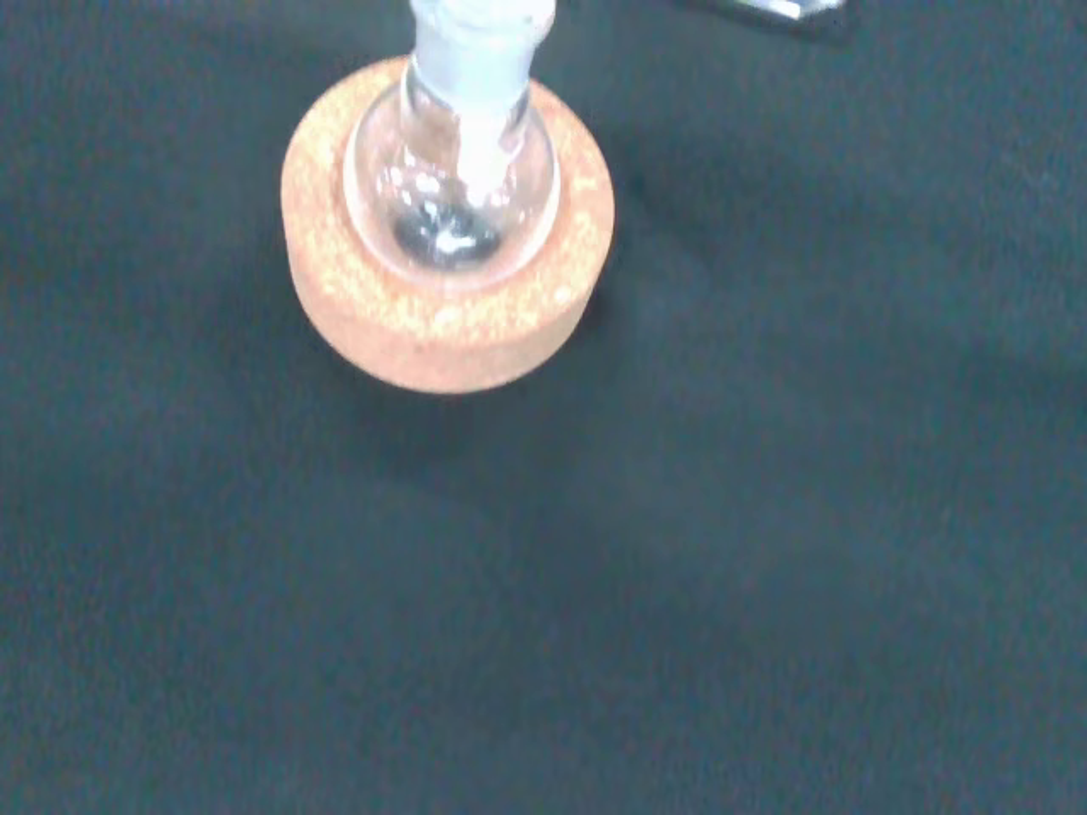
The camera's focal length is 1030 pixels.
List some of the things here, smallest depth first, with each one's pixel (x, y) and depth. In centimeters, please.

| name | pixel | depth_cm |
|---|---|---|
| clear glass round-bottom flask | [452, 180] | 22.5 |
| cork ring stand | [401, 333] | 23.0 |

